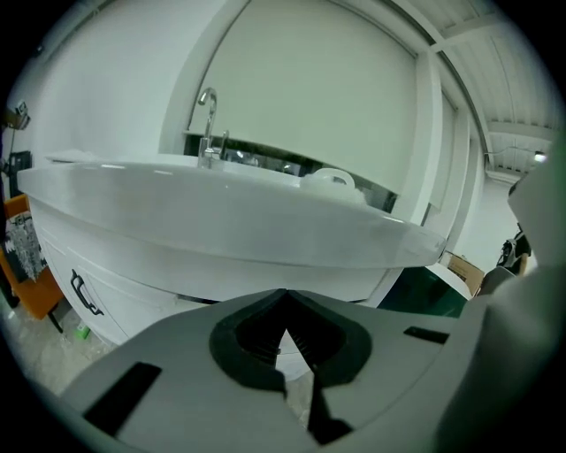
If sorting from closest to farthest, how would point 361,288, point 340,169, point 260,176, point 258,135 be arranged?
point 361,288 < point 260,176 < point 258,135 < point 340,169

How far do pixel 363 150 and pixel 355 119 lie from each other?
0.668ft

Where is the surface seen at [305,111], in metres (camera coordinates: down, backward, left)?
(-0.609, -0.582, -0.123)

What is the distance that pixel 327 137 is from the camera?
2.140 ft

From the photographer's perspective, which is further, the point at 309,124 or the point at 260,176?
the point at 309,124

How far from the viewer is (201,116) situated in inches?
20.20

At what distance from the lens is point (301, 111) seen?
58.2 centimetres

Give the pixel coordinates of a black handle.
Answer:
(85, 295)

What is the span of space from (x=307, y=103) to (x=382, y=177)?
693mm

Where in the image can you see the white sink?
(221, 220)

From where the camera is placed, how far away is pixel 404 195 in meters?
0.848

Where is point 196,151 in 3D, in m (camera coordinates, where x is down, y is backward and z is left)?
(-0.447, -0.673, 0.522)

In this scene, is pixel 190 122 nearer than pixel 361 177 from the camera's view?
Yes

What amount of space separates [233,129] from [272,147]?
22.5 centimetres

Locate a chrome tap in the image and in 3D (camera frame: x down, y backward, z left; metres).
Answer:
[208, 135], at (-0.307, -0.375, 0.255)

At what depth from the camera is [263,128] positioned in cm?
59.3

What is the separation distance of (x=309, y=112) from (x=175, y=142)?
713mm

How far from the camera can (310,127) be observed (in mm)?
621

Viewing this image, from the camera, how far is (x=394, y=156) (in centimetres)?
74.4

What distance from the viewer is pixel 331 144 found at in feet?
2.195
